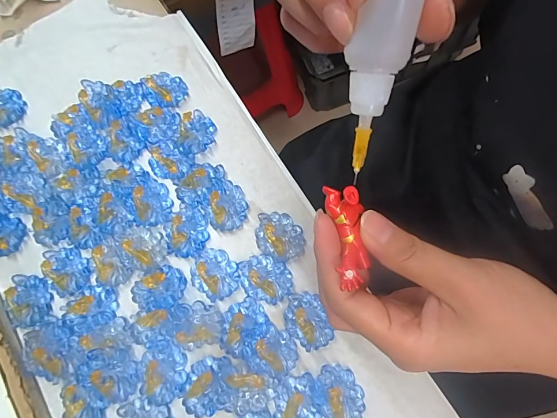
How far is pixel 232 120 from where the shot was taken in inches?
10.56

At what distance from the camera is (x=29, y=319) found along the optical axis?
235 mm

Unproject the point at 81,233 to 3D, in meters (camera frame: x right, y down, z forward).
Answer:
(-0.141, 0.018, 0.249)

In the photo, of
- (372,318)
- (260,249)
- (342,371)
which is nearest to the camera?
(372,318)

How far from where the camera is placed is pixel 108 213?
24.9cm

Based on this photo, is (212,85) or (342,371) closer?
(342,371)

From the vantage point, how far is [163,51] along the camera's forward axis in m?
0.296

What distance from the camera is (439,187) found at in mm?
260

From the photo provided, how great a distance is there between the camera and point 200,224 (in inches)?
9.66

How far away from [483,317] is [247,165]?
181 mm

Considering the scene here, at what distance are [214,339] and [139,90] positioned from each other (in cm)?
20.3

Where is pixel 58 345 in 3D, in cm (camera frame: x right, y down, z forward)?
(-14.4, 8.9, 22.2)

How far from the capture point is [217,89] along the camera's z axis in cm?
28.0

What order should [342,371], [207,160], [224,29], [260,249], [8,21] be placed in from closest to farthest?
[342,371] → [260,249] → [207,160] → [8,21] → [224,29]

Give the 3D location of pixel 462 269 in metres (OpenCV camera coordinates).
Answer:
(0.077, 0.025, 0.137)

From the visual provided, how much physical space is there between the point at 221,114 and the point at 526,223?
22.9 cm

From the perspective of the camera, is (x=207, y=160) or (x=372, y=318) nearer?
(x=372, y=318)

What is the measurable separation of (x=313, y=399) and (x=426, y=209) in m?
0.164

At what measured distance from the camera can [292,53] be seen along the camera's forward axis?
2.928ft

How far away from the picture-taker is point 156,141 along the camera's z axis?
0.268 metres

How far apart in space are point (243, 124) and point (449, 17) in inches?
6.90

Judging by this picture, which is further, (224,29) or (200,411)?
(224,29)

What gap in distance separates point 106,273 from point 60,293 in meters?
0.034
